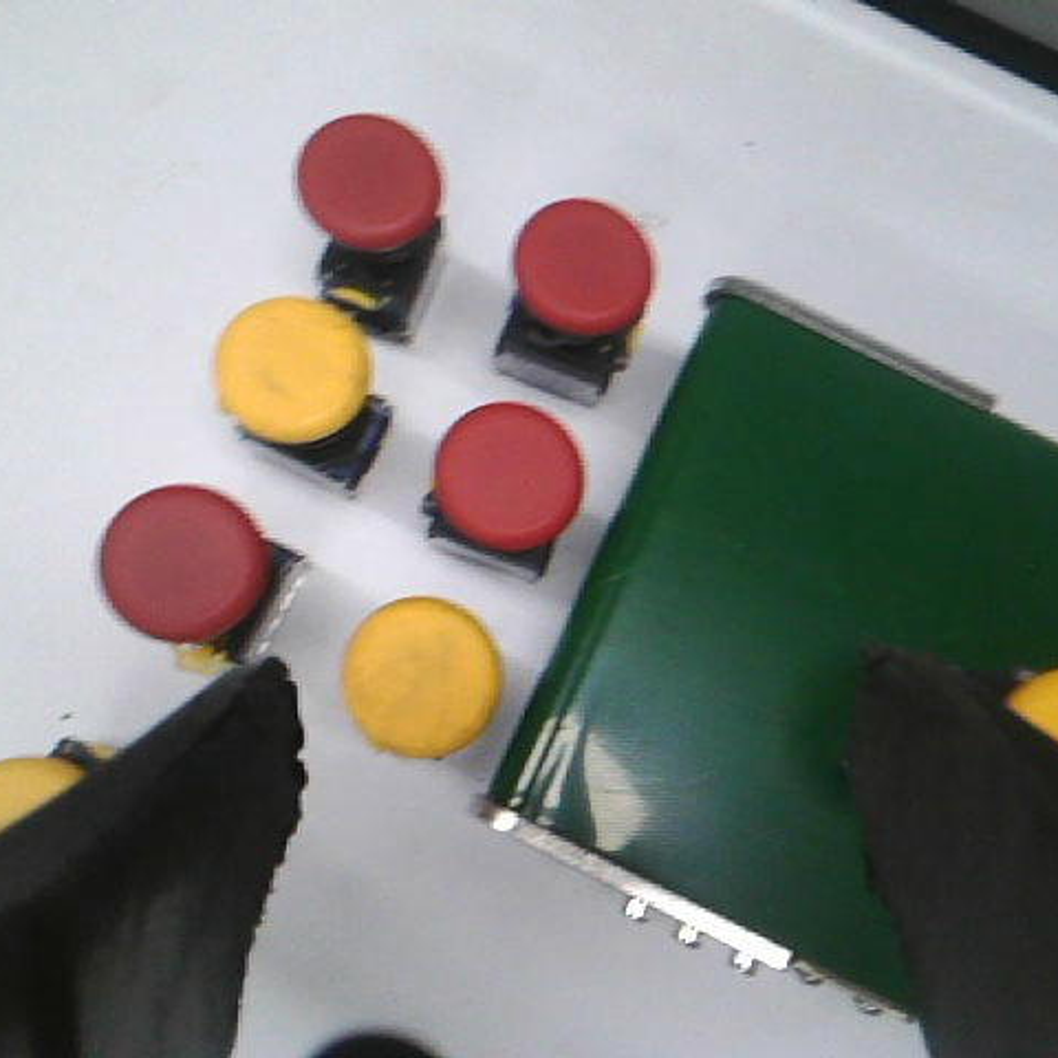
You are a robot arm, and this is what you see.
Query: Estimate the distance between the camera and the red button located at (369, 177). Tell me briefly.
Result: 28.0 cm or so.
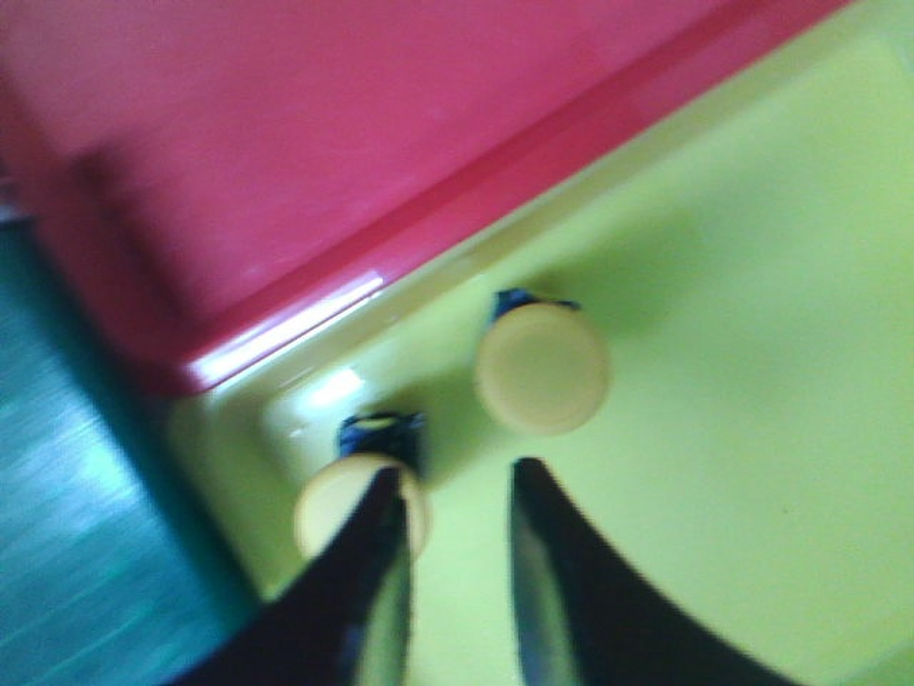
Query: Estimate the distance between the camera and the yellow button located at (544, 360). Tell me briefly.
Result: 19.8 cm or so.
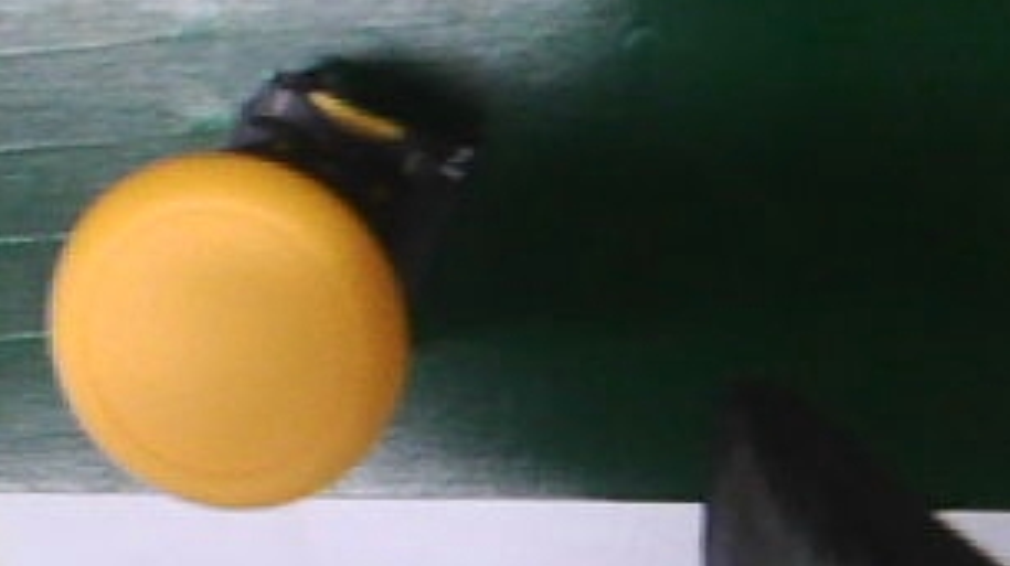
Query: Estimate the distance between the camera and the yellow button located at (226, 329). Tell me briefly.
Result: 18.0 cm or so.
